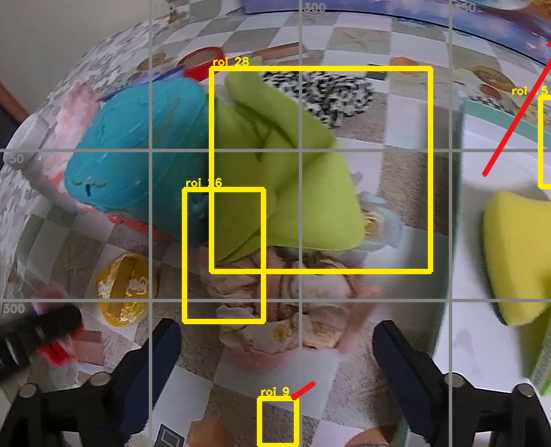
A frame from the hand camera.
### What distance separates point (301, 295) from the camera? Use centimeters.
13.4 centimeters

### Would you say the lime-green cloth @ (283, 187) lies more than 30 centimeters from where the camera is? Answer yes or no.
no

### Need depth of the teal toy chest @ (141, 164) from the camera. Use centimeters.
11.3 centimeters

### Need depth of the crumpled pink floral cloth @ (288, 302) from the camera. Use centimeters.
13.7 centimeters

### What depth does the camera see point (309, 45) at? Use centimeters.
26.1 centimeters

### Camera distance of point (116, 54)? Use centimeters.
40.4 centimeters

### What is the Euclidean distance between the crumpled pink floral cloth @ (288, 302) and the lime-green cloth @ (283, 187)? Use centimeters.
6.9 centimeters

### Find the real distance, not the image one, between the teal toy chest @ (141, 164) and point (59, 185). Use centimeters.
12.1 centimeters

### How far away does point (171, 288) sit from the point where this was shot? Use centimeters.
17.7 centimeters

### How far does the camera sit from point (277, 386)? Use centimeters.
13.8 centimeters

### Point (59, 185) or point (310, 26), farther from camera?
point (310, 26)

